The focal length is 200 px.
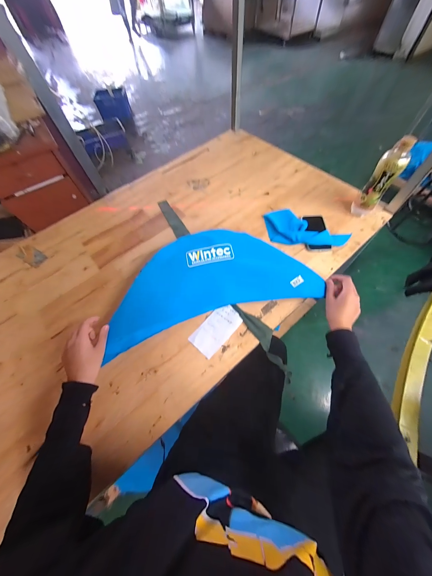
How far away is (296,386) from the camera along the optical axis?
4.069ft

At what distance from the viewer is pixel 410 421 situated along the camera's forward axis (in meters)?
0.507

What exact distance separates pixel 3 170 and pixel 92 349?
1.471m

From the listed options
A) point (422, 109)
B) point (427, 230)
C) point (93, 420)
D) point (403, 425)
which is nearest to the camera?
point (93, 420)

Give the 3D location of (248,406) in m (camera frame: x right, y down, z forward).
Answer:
(0.082, 0.301, 0.519)

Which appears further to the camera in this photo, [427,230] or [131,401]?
[427,230]

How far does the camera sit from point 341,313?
0.469 metres

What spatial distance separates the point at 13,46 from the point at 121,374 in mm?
2023

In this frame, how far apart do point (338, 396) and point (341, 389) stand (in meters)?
0.016

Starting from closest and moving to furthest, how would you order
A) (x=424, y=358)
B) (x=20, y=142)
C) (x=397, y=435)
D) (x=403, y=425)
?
1. (x=397, y=435)
2. (x=403, y=425)
3. (x=424, y=358)
4. (x=20, y=142)

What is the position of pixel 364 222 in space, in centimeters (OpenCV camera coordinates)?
(48.7, -21.4, 66.9)

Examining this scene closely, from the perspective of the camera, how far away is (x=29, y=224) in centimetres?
143.0

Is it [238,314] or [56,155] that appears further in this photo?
[56,155]

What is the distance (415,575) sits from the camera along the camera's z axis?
0.205m

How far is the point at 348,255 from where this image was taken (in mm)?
615

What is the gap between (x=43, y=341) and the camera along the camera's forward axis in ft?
1.774

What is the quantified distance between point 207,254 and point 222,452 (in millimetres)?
485

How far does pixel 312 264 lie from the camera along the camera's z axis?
614 mm

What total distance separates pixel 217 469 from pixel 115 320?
412mm

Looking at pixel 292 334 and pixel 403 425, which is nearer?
pixel 403 425

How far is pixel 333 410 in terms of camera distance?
1.361 feet

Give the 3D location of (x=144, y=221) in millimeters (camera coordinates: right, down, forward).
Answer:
(-259, -240, 740)

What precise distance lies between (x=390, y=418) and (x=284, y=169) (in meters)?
0.845
